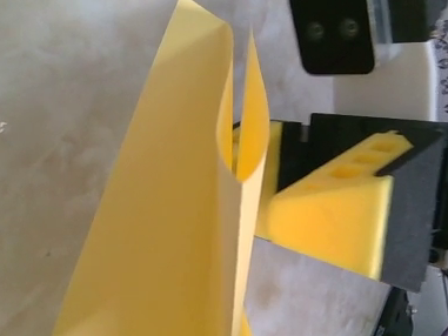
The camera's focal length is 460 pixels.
The spot at (259, 311) closer than 700mm to the lens?
a. No
b. Yes
b. Yes
The spot at (341, 172) from the spot at (279, 142), distance?
a. 285mm
b. 66mm
c. 107mm
d. 174mm
b. 66mm
Give me the depth of the spot at (124, 81).
a. 670mm
b. 363mm
c. 1236mm
d. 197mm
d. 197mm
Depth to the spot at (388, 28), please.
a. 514mm
b. 312mm
c. 189mm
d. 114mm
c. 189mm
Could you estimate how far the spot at (32, 190) is from the camera?
a. 36mm
b. 157mm
c. 17mm
d. 75mm
b. 157mm
Seen from the camera, which is farther off, the spot at (341, 172) or the spot at (279, 142)?
a. the spot at (279, 142)
b. the spot at (341, 172)
a. the spot at (279, 142)
